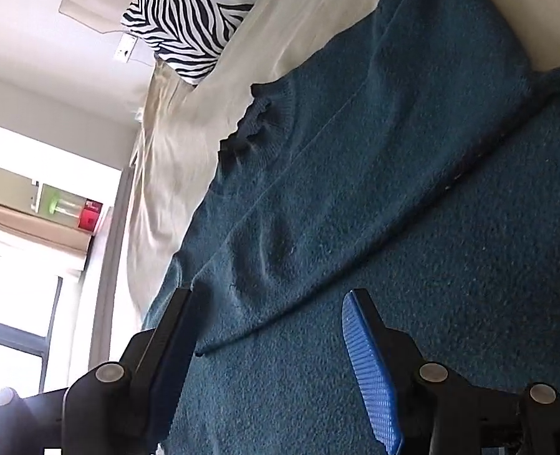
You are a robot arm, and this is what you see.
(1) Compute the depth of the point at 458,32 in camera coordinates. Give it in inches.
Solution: 7.3 in
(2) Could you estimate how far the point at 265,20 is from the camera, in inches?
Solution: 21.3 in
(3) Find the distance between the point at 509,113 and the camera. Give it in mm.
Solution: 145 mm
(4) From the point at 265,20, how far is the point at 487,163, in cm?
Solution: 49.5 cm
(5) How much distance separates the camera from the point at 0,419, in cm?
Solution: 5.6 cm
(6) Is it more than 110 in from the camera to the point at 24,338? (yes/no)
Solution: no
